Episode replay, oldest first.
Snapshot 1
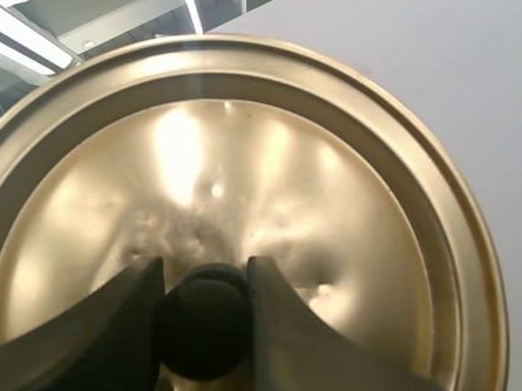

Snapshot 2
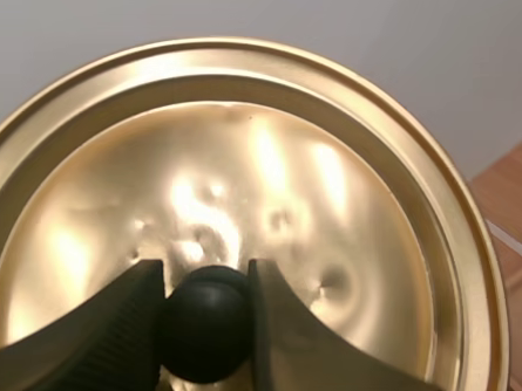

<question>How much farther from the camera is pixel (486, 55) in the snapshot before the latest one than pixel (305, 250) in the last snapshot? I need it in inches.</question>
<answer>8.5</answer>
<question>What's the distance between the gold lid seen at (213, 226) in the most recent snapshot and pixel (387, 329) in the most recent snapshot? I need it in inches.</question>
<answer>2.4</answer>
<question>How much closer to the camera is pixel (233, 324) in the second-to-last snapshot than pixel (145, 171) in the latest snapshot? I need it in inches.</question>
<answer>1.1</answer>
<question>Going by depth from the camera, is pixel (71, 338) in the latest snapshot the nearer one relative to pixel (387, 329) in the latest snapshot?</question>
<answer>Yes.</answer>
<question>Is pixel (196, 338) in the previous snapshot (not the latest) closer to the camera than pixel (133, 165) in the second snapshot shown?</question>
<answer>Yes.</answer>
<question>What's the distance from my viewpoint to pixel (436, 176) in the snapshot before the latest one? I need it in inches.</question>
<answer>5.5</answer>
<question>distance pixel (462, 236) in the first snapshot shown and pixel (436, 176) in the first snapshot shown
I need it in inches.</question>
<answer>0.8</answer>
